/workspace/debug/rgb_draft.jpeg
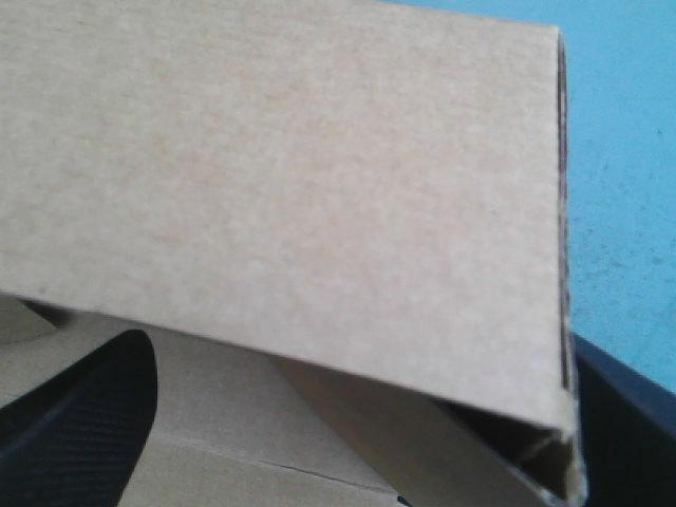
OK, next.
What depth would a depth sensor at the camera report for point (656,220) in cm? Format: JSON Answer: {"result_cm": 28.1}
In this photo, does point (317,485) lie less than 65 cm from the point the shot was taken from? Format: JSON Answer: {"result": true}
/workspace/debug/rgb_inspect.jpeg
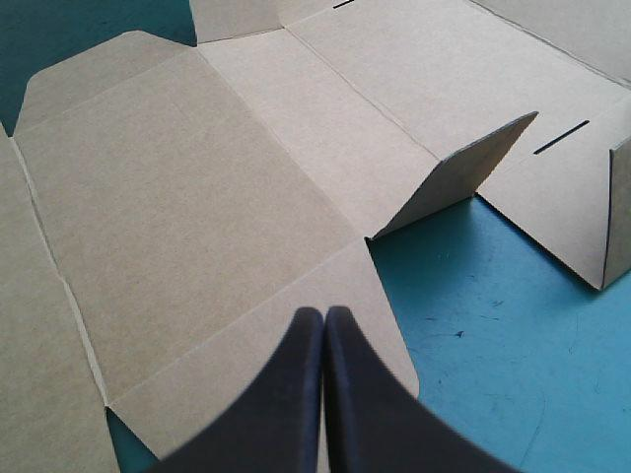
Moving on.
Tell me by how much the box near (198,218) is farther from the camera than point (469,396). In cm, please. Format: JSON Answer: {"result_cm": 8.0}
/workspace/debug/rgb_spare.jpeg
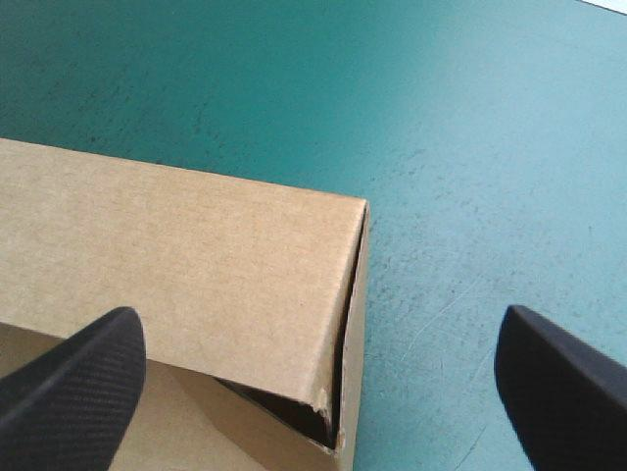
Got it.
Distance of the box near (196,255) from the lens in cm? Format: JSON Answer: {"result_cm": 18.8}
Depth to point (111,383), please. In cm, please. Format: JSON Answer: {"result_cm": 10.4}
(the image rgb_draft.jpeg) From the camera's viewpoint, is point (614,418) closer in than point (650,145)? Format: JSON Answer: {"result": true}
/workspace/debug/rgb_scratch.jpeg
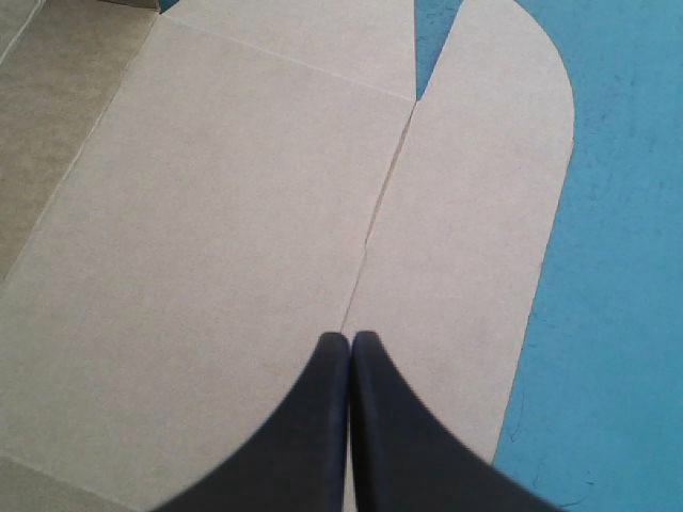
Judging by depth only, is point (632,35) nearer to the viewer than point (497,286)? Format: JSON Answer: {"result": false}
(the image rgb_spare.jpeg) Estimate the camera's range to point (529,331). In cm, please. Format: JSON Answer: {"result_cm": 10.5}
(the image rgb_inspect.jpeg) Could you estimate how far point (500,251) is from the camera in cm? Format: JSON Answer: {"result_cm": 32.8}
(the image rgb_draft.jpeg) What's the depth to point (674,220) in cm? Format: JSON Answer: {"result_cm": 28.0}
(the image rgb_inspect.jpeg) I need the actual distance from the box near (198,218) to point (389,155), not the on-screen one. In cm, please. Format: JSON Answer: {"result_cm": 15.6}
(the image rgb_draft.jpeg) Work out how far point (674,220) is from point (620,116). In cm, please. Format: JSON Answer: {"result_cm": 6.2}
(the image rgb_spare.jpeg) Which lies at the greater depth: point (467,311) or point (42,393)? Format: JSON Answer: {"result": "point (467,311)"}
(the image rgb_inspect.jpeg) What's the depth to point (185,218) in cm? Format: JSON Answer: {"result_cm": 35.1}
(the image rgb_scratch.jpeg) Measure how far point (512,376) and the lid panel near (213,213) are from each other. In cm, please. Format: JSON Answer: {"result_cm": 19.4}
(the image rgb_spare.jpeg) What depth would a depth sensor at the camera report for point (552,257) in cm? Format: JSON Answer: {"result_cm": 37.2}
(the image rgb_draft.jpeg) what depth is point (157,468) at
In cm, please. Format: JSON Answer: {"result_cm": 28.7}
